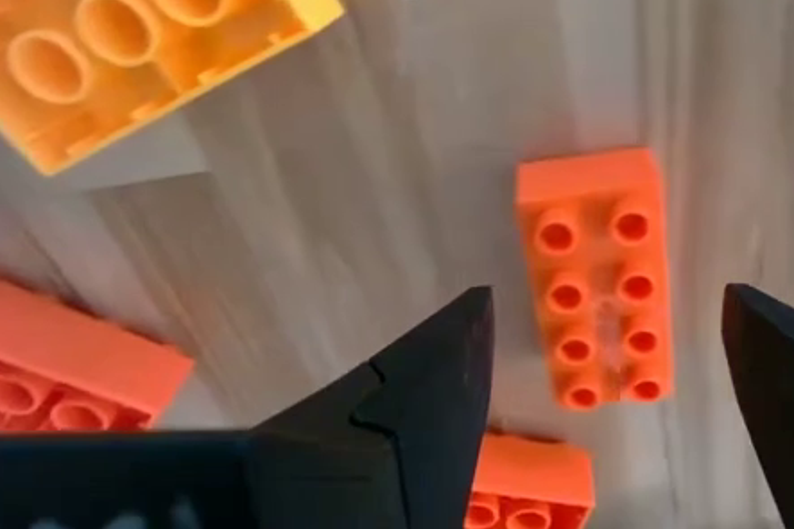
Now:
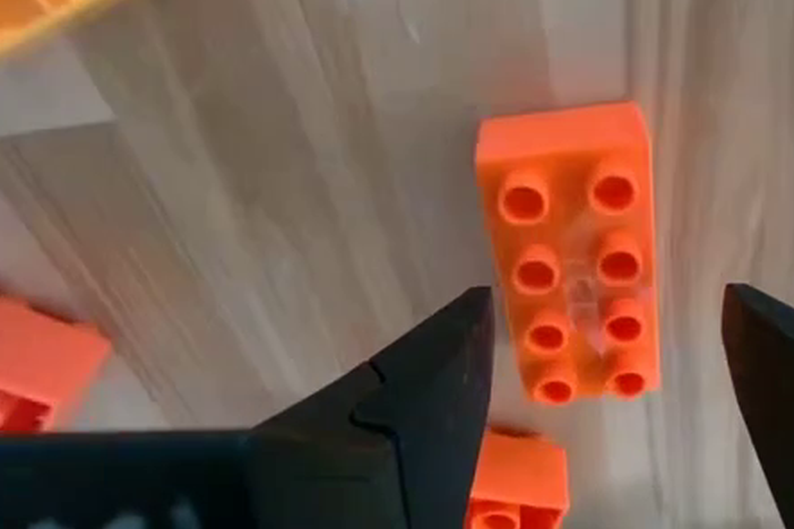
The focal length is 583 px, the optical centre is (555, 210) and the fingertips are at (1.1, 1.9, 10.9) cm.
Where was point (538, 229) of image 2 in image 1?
[568, 258]
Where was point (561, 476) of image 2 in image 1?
[587, 476]
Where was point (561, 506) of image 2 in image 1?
[588, 504]
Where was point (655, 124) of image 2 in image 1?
[666, 166]
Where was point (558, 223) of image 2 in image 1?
[585, 253]
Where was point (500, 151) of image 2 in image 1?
[536, 193]
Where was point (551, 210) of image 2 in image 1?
[579, 242]
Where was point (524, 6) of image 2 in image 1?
[553, 71]
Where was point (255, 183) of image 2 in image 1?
[324, 222]
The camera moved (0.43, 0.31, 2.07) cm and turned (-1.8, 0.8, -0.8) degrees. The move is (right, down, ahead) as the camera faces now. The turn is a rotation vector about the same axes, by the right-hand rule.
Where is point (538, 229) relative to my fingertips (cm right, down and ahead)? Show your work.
Match in image 1: (568, 258)
Lens distortion: small
With the camera's turn undone = (568, 258) rotated by (1.8, -0.8, 0.8) degrees = (559, 240)
Disparity in x = 559 - 538 = 21 px
Pixels from centre = 559 - 555 = 4 px
Depth = (focal length · move right - pixels from centre · move ahead) / disparity = (583 · 0.43 - 4 · 2.07) / 21 = (250.69 - 8.28) / 21 = 242.41 / 21 = 11.5 cm
Right of the camera = (x - centre x) · depth / focal length = (538 - 555) · 11.5 / 583 = -0.3 cm
Down from the camera = (y - centre y) · depth / focal length = (229 - 210) · 11.5 / 583 = 0.4 cm
Offset = (right, down, depth) - fingertips = (-0.3, 0.4, 11.5) - (1.1, 1.9, 10.9) = (-1.4, -1.5, 0.6) cm
Between the fingers? maybe
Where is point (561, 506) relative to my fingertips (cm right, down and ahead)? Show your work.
Match in image 1: (588, 504)
Lens distortion: small
With the camera's turn undone = (588, 504) rotated by (1.8, -0.8, 0.8) degrees = (575, 482)
Disparity in y = 482 - 506 = -24 px
Pixels from centre = 482 - 210 = 272 px
Depth = (focal length · move down - pixels from centre · move ahead) / disparity = (583 · 0.31 - 272 · 2.07) / (-24) = (180.73 - 563.04) / (-24) = -382.31 / (-24) = 15.9 cm
Right of the camera = (x - centre x) · depth / focal length = (561 - 555) · 15.9 / 583 = 0.2 cm
Down from the camera = (y - centre y) · depth / focal length = (506 - 210) · 15.9 / 583 = 8.1 cm
Offset = (right, down, depth) - fingertips = (0.2, 8.1, 15.9) - (1.1, 1.9, 10.9) = (-0.9, 6.2, 5.0) cm
Between the fingers? no
